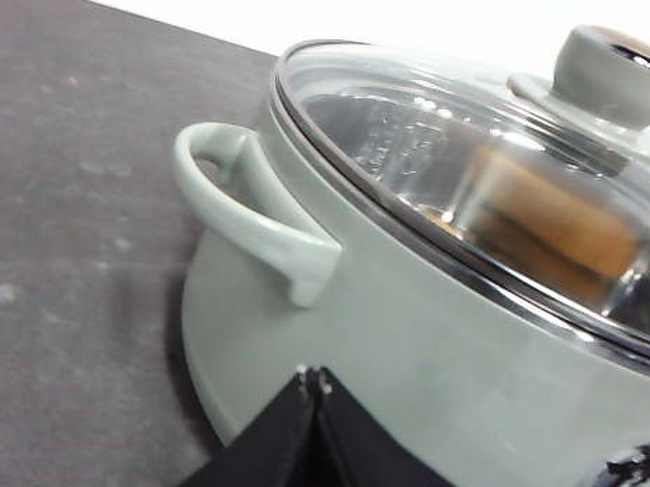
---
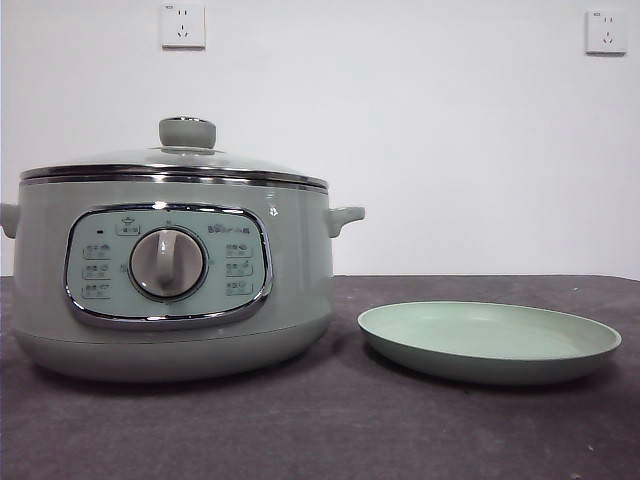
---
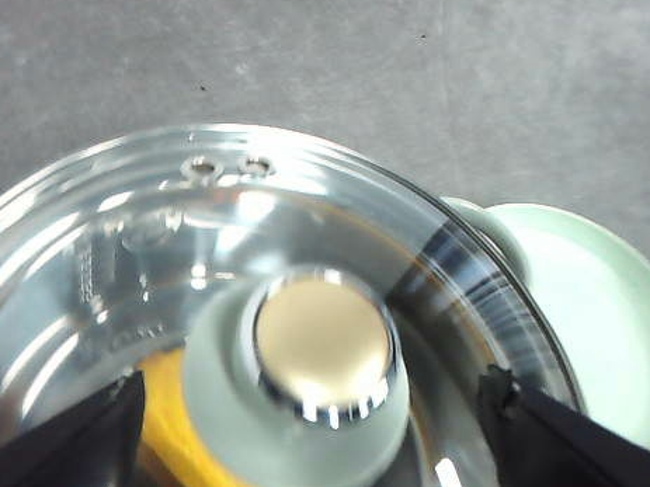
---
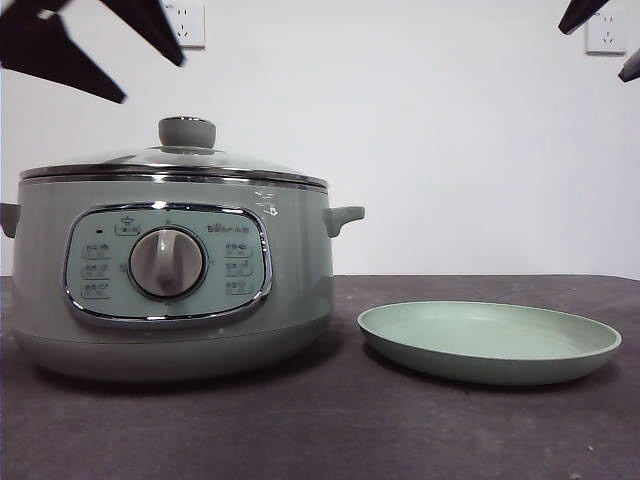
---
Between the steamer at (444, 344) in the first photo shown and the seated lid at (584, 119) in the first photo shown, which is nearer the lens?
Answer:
the steamer
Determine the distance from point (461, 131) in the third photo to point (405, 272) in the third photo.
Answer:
0.294 meters
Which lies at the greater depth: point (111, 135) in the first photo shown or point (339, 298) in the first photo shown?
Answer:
point (111, 135) in the first photo shown
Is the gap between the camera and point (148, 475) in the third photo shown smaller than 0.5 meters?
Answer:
yes
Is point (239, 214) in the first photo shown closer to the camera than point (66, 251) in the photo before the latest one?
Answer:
yes
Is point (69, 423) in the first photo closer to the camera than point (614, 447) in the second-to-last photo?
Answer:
no
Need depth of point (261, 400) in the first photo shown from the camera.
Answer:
0.229 meters
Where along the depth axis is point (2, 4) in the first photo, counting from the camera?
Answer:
0.570 meters
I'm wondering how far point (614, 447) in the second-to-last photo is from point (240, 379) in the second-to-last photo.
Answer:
0.108 meters
